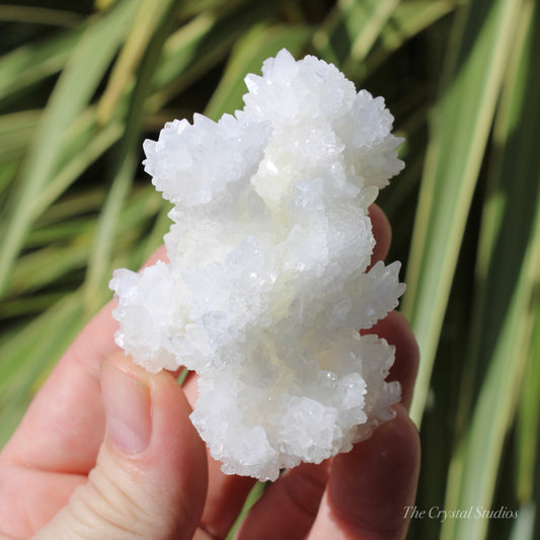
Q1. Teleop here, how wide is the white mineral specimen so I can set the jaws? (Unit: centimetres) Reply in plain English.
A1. It measures about 5.3 cm.

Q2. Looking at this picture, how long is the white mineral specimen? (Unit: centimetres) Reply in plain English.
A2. close to 7.9 cm

